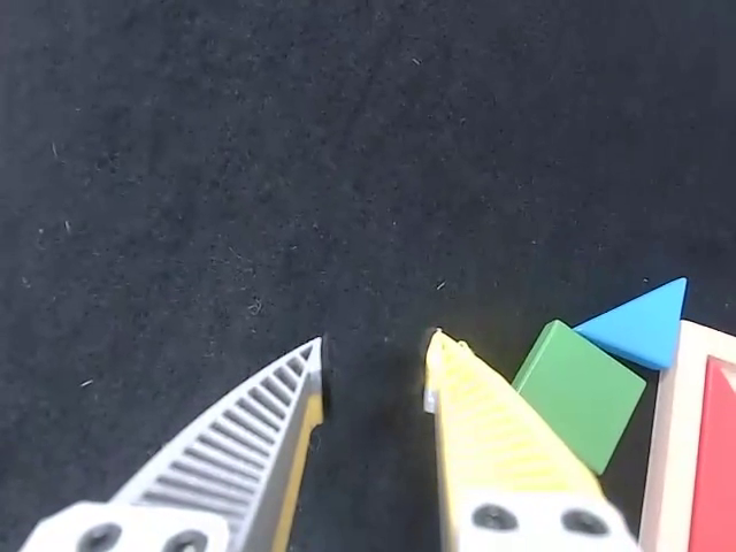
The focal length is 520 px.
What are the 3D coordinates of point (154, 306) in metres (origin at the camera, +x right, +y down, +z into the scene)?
(-0.064, 0.012, 0.166)

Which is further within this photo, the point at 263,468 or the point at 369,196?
the point at 369,196

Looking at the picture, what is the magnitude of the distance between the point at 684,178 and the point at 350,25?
0.470 feet

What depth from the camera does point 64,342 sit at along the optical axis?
0.160 m

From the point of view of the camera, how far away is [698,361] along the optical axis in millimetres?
175

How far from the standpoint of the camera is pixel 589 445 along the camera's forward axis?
0.159 meters

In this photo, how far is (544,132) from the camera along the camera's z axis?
0.664ft

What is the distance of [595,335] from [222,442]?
13.2 cm

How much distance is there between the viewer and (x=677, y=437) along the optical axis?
167 mm

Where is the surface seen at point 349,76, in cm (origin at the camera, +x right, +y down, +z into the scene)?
(-0.3, -7.3, 20.0)

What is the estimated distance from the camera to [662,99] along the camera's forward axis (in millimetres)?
213

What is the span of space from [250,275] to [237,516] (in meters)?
0.101

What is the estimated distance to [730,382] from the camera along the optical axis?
173 millimetres

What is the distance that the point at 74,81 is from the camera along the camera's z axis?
0.185 meters

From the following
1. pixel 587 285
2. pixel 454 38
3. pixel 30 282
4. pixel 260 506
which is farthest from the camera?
pixel 454 38

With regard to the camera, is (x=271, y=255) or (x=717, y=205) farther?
(x=717, y=205)

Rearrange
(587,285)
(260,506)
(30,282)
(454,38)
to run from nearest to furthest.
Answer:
(260,506) < (30,282) < (587,285) < (454,38)

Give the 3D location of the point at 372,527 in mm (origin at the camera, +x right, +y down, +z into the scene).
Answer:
(5, 76, 155)

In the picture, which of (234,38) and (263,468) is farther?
(234,38)

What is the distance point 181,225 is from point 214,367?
0.160 ft

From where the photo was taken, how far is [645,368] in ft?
0.590

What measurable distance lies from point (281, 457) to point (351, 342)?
0.248 ft

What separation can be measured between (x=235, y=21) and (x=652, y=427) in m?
0.208
